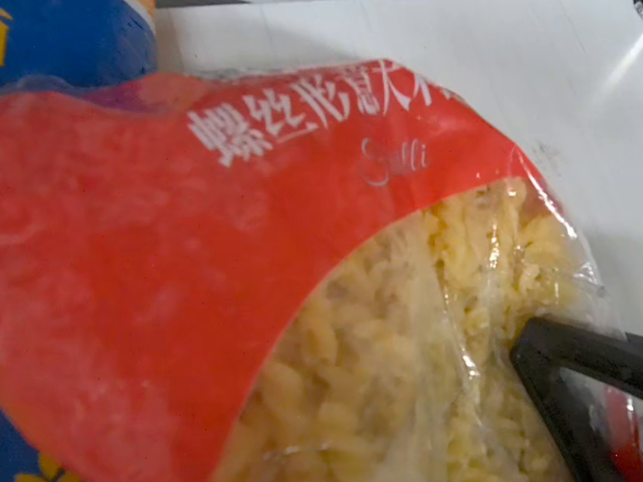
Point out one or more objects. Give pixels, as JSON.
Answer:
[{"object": "red fusilli bag", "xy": [121, 265]}]

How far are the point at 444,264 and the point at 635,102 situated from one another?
183 millimetres

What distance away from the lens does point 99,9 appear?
163mm

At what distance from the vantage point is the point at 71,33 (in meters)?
0.155

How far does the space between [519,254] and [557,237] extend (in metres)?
0.014

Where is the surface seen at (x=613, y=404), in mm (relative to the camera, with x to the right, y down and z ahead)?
(79, 41, 120)

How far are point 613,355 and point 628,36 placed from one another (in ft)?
0.737

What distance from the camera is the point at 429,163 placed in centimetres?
13.5

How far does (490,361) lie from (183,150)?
0.085m

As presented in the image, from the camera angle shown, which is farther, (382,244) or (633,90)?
(633,90)

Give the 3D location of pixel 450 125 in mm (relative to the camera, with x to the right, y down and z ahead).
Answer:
(37, -30, 142)

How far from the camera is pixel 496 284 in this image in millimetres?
130

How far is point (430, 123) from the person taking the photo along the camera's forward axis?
0.462 ft

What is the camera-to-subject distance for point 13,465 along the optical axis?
91 millimetres

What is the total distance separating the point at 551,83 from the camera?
0.242 metres

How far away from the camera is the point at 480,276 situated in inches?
5.07
